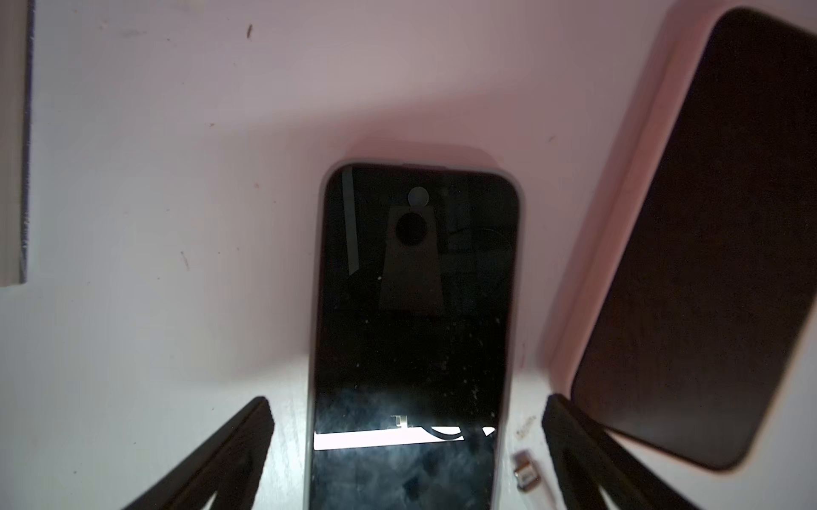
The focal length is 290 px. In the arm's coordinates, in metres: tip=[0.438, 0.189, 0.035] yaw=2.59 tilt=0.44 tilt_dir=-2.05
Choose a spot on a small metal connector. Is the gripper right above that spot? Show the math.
Small metal connector: at (525, 477)
Where the gripper would land: (406, 388)
Error right in the picture ≈ 0.051 m
Error up in the picture ≈ -0.038 m
Picture right, in the arm's axes = (cos(yaw), sin(yaw)) = (cos(2.59), sin(2.59)) = (-0.852, 0.524)
Picture up, in the arm's axes = (-sin(yaw), cos(yaw)) = (-0.524, -0.852)
Move = error right · picture right + error up · picture up = 0.051 · (-0.852, 0.524) + (-0.038) · (-0.524, -0.852) = (-0.024, 0.059) m
New position = tip + move = (0.438, 0.189) + (-0.024, 0.059) = (0.414, 0.248) m
Distance to move = √((-0.024)² + 0.059²) = 0.064 m
Lined up (within 0.02 m)? 0.064 ≥ 0.02, so no
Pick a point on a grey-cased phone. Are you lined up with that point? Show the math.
Grey-cased phone: at (416, 308)
Where the gripper would land: (406, 388)
Error right in the picture ≈ 0.004 m
Error up in the picture ≈ 0.030 m
Picture right, in the arm's axes = (cos(yaw), sin(yaw)) = (cos(2.59), sin(2.59)) = (-0.852, 0.524)
Picture up, in the arm's axes = (-sin(yaw), cos(yaw)) = (-0.524, -0.852)
Move = error right · picture right + error up · picture up = 0.004 · (-0.852, 0.524) + 0.030 · (-0.524, -0.852) = (-0.019, -0.023) m
New position = tip + move = (0.438, 0.189) + (-0.019, -0.023) = (0.419, 0.166) m
Distance to move = √((-0.019)² + (-0.023)²) = 0.030 m
Lined up (within 0.02 m)? 0.030 ≥ 0.02, so no
